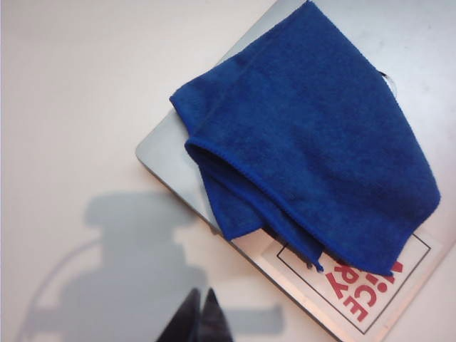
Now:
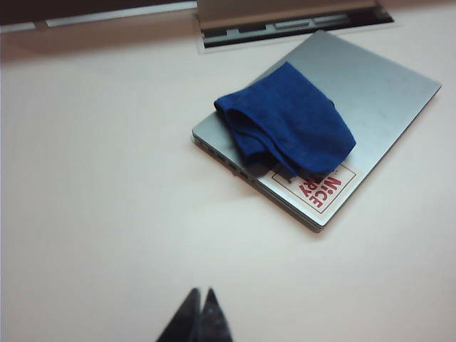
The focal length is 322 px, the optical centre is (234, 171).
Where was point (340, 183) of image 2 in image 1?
[401, 268]
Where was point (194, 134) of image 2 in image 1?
[140, 160]
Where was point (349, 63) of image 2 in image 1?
out of view
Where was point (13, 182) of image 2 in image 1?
out of view
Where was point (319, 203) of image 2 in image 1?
[362, 312]
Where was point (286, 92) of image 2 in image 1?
[306, 81]
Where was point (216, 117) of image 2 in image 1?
[176, 125]
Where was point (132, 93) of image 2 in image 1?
[38, 63]
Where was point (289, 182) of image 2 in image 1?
[308, 266]
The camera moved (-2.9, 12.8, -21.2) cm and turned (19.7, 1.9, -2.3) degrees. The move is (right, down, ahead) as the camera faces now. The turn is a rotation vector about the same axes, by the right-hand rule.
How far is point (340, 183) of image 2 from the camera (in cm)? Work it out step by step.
Same point in image 1: (401, 268)
Lens distortion: small
Corrected for the turn = (401, 268) rotated by (-19.7, -1.9, 2.3) degrees = (411, 414)
Disparity in y = 414 - 183 = 231 px
Pixels from centre = 414 - 171 = 243 px
Depth = (focal length * move down - pixels from centre * move ahead) / disparity = (322 * 12.8 - 243 * (-21.2)) / 231 = (4121.6 - (-5151.6)) / 231 = 9273.2 / 231 = 40.1 cm
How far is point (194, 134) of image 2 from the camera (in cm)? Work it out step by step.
Same point in image 1: (140, 160)
Lens distortion: small
Corrected for the turn = (140, 160) rotated by (-19.7, -1.9, 2.3) degrees = (122, 270)
Disparity in y = 270 - 134 = 136 px
Pixels from centre = 270 - 171 = 99 px
Depth = (focal length * move down - pixels from centre * move ahead) / disparity = (322 * 12.8 - 99 * (-21.2)) / 136 = (4121.6 - (-2098.8)) / 136 = 6220.4 / 136 = 45.7 cm
